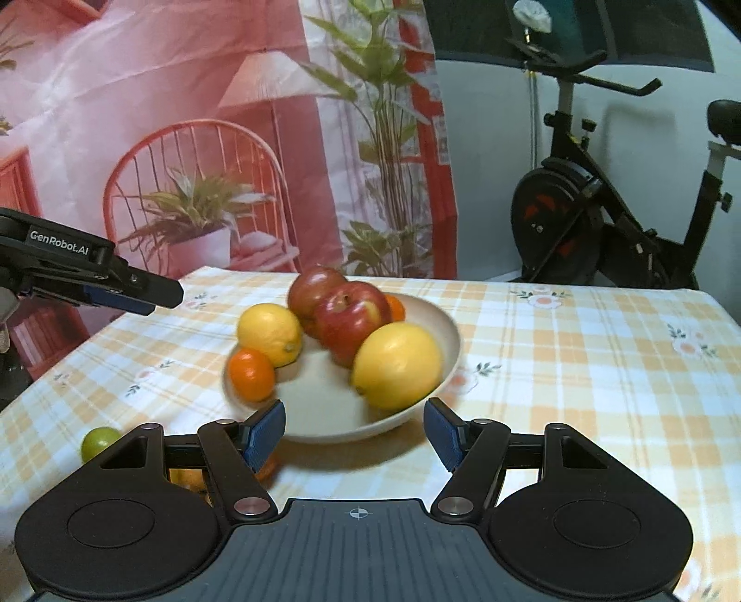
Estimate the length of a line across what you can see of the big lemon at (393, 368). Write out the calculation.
Real size ≈ 5.8 cm
Edge pixels: (362, 396), (431, 336)
Apparent size = √((431 − 362)² + (396 − 336)²) = 91 px
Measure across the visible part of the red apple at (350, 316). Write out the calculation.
Real size ≈ 6.0 cm
Edge pixels: (325, 346), (376, 288)
Apparent size = √((376 − 325)² + (346 − 288)²) = 77 px
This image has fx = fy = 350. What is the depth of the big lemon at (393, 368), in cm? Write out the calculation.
Depth = focal length × real size ÷ apparent size = 350 × 5.8 ÷ 91 = 22.3 cm
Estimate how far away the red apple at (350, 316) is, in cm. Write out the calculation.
Depth = focal length × real size ÷ apparent size = 350 × 6.0 ÷ 77 = 27.3 cm
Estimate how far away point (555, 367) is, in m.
0.24
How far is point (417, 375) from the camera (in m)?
0.21
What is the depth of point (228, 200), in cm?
66.7
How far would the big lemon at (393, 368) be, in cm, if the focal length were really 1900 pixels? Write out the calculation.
Depth = focal length × real size ÷ apparent size = 1900 × 5.8 ÷ 91 = 121.1 cm
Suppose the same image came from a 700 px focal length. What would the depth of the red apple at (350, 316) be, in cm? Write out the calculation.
Depth = focal length × real size ÷ apparent size = 700 × 6.0 ÷ 77 = 54.5 cm
